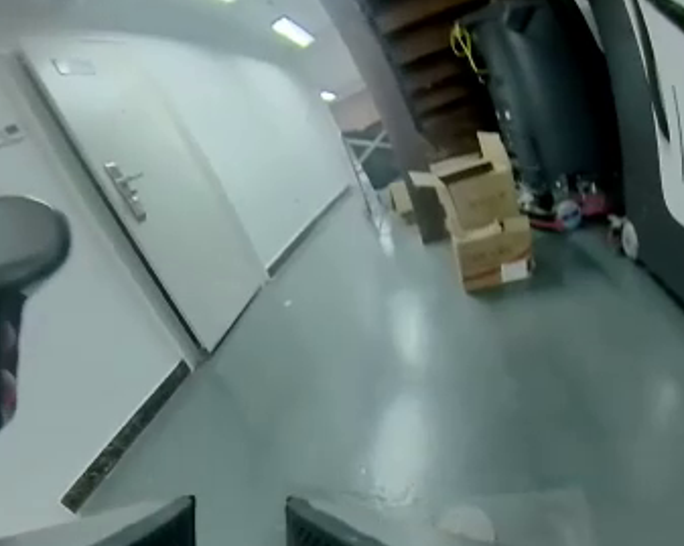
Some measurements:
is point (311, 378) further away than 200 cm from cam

no

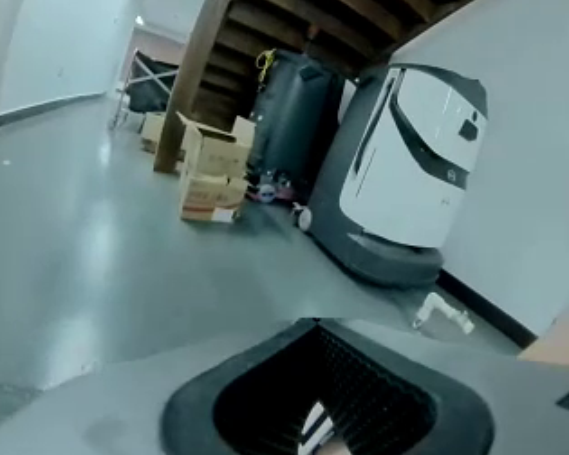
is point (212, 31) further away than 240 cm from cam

no

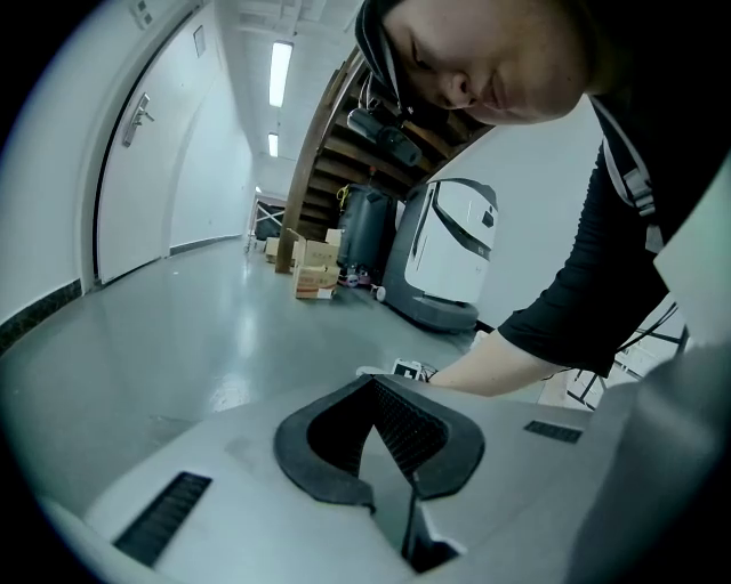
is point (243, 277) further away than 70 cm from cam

yes

